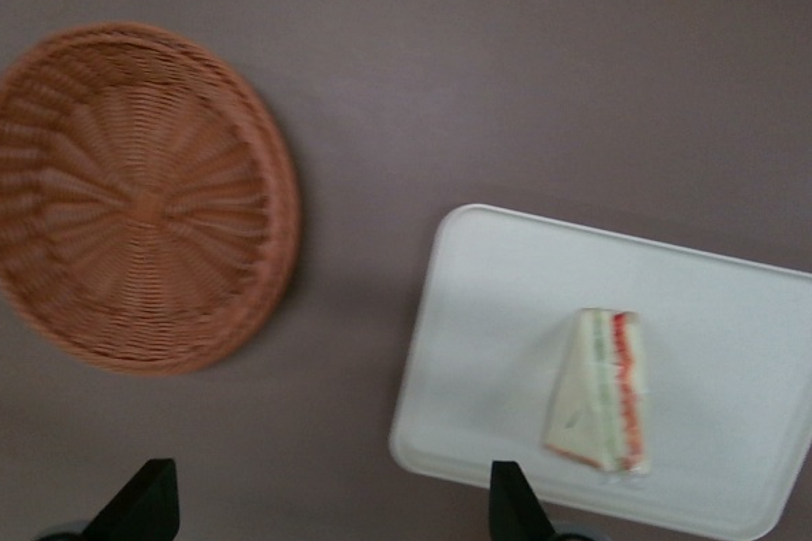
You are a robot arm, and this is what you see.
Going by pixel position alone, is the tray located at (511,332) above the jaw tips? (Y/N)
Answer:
Y
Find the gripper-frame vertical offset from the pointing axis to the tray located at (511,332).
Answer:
down: 3.4 centimeters
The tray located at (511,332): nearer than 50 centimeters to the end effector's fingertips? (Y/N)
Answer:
Y
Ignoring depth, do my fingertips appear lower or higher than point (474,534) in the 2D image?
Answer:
higher
